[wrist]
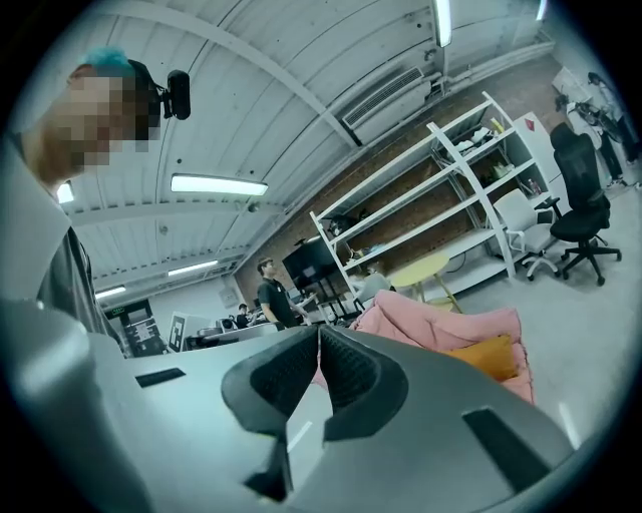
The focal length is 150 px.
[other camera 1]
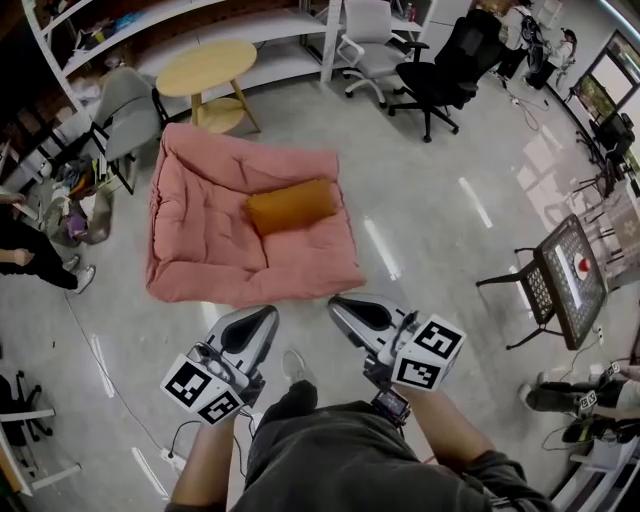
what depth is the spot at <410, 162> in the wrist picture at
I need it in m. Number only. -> 1.75
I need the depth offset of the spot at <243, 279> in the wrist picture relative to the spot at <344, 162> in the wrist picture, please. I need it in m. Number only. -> 2.64
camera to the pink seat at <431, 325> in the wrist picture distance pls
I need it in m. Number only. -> 0.61
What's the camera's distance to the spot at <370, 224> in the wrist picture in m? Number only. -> 2.38
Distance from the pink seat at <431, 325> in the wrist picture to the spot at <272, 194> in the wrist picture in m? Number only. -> 3.09
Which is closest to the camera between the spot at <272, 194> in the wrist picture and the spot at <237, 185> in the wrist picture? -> spot at <237, 185> in the wrist picture
